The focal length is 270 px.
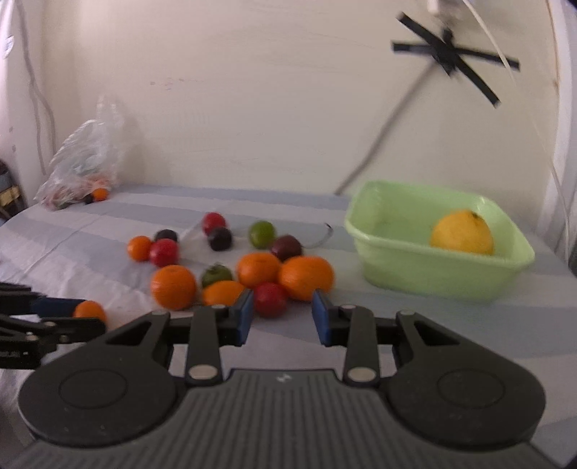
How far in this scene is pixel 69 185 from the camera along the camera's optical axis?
0.420 meters

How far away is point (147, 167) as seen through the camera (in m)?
0.530

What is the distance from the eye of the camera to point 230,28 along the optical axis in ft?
1.151

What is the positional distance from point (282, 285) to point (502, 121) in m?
0.433

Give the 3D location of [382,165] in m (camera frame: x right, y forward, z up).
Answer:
(0.158, 0.407, 0.109)

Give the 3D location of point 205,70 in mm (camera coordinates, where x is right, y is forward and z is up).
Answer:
(-141, 398, 289)

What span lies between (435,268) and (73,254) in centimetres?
40.1

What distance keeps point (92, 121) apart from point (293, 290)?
0.561m

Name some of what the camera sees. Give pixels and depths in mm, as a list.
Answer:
- red tomato (271, 299): 185 mm
- light green basin (433, 281): 183 mm

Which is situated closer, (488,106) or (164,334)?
(164,334)

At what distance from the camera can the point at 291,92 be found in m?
0.387

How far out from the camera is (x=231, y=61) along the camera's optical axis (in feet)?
1.251

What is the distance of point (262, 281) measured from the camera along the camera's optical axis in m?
0.202

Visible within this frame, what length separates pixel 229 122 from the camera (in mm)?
438

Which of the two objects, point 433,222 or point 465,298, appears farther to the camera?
point 433,222

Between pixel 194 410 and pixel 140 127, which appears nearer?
pixel 194 410

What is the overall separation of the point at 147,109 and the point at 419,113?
51.1cm

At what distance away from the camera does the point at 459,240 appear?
184 mm
